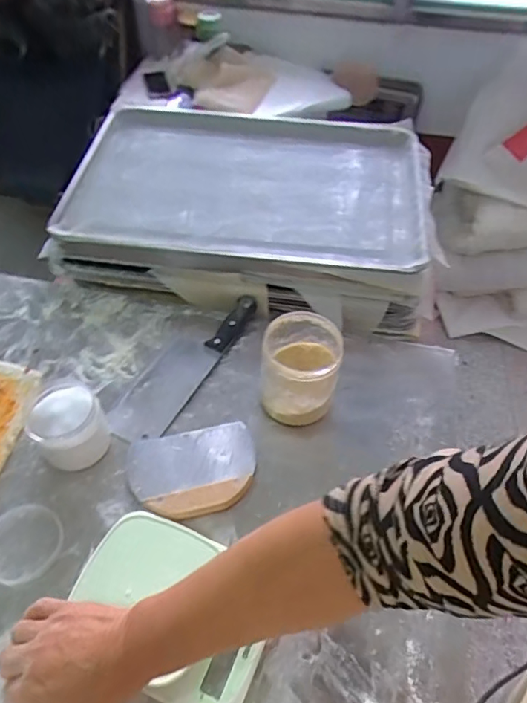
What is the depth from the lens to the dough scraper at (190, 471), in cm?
62.4
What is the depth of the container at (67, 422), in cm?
62.0
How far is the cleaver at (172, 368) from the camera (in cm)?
73.0
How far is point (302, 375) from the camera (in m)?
0.609
